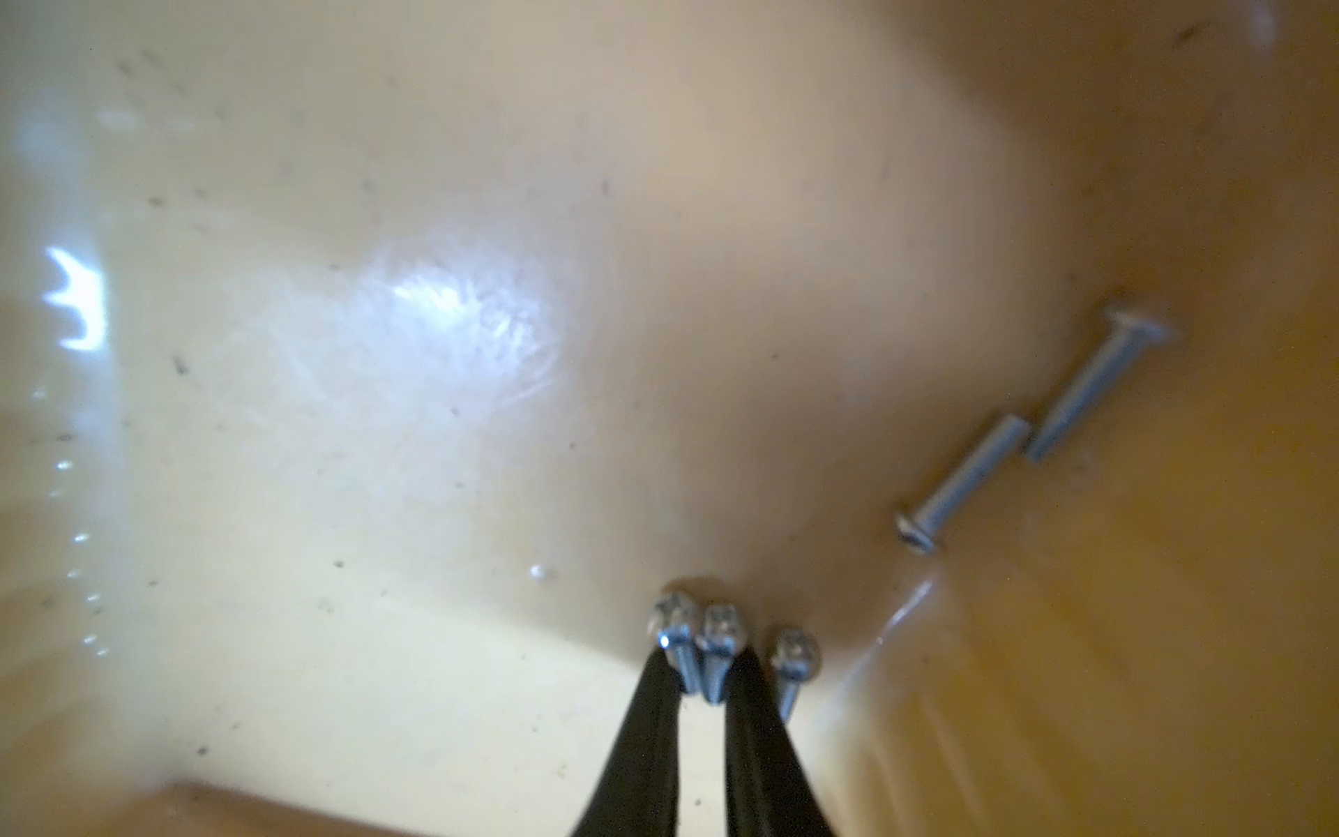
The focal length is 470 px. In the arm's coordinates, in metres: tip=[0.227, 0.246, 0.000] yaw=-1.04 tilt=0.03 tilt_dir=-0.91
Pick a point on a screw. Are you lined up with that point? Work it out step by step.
Screw: at (918, 527)
Spot straight below the gripper: (679, 680)
Gap right in the image ≈ 0.036 m
Gap up in the image ≈ 0.040 m
Image right, in the arm's axes = (cos(yaw), sin(yaw)) = (cos(-1.04), sin(-1.04)) = (0.506, -0.862)
Image up, in the arm's axes = (-sin(yaw), cos(yaw)) = (0.862, 0.506)
Move = gap right · image right + gap up · image up = 0.036 · (0.506, -0.862) + 0.040 · (0.862, 0.506) = (0.053, -0.011) m
Target = tip + move = (0.227, 0.246) + (0.053, -0.011) = (0.280, 0.235) m
Length of the move = √(0.053² + (-0.011)²) = 0.054 m
Lined up (within 0.02 m)? 0.054 ≥ 0.02, so no
